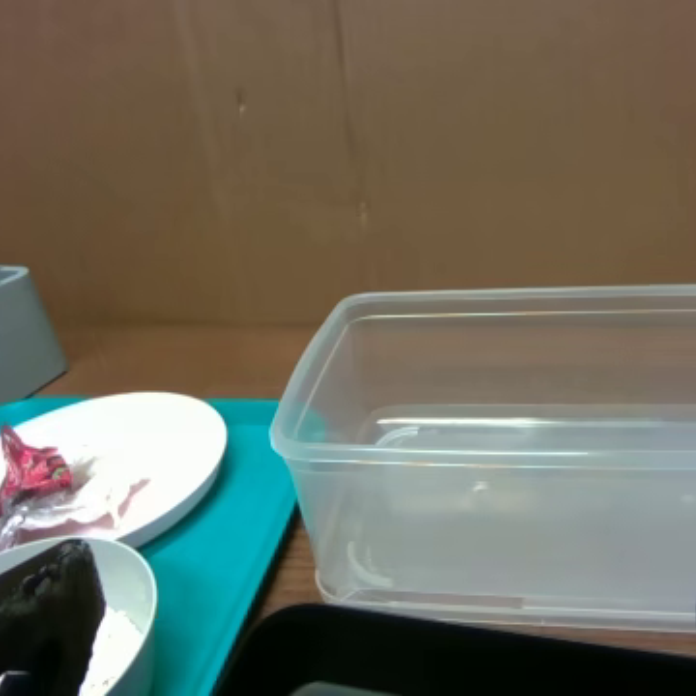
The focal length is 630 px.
(1) Along the gripper's forward direction, how far do the fingertips have left to the bowl located at (128, 582)? In mm, please.
Solution: Approximately 155 millimetres.
(2) What distance lies between the white plate located at (159, 432) and the tips of the gripper? In mm, please.
Solution: Approximately 418 millimetres.
(3) Is the bowl located at (128, 582) leftward or rightward of the gripper?
Solution: Left.
(4) Quick one: in the hand's frame, is the bowl located at (128, 582) up or down from the tool line, and how far? In mm, please.
Solution: 159 millimetres down.
